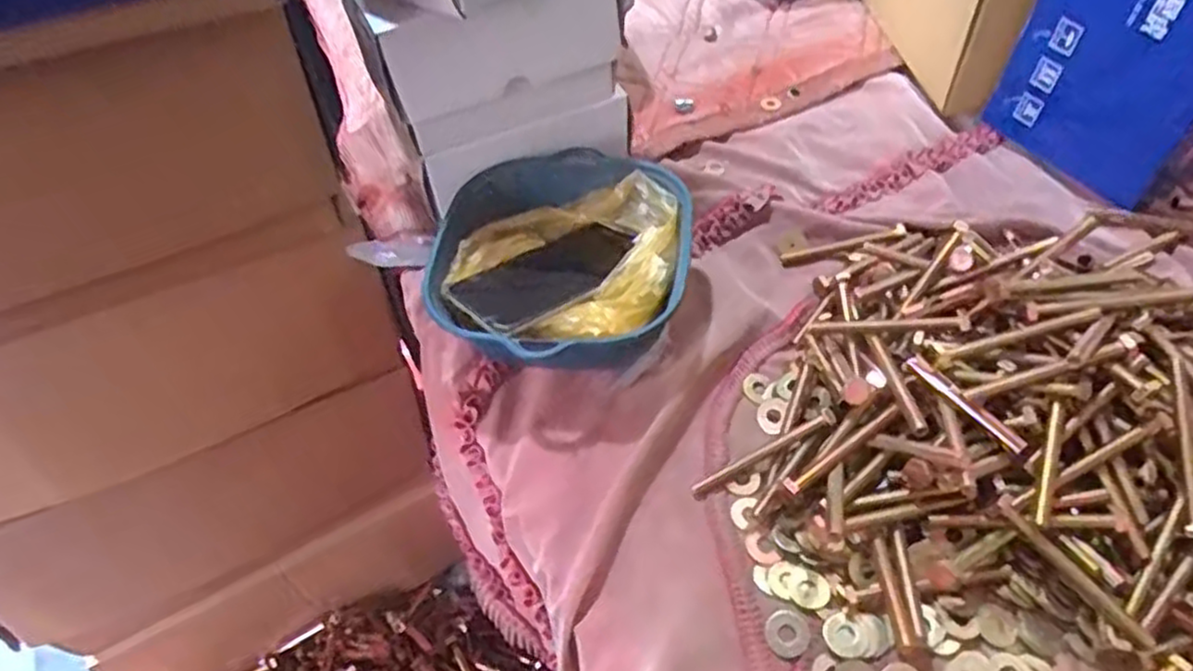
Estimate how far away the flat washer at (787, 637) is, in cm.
42.5
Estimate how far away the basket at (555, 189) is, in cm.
56.1
